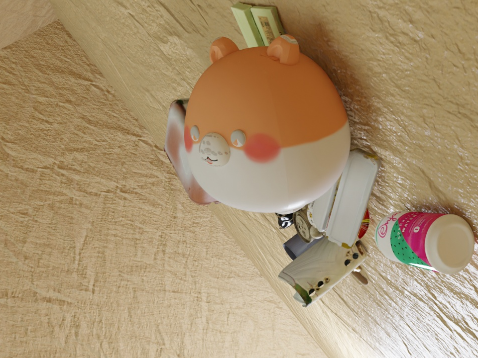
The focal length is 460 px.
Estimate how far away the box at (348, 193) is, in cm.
84.5
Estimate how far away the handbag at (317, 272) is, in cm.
112.6
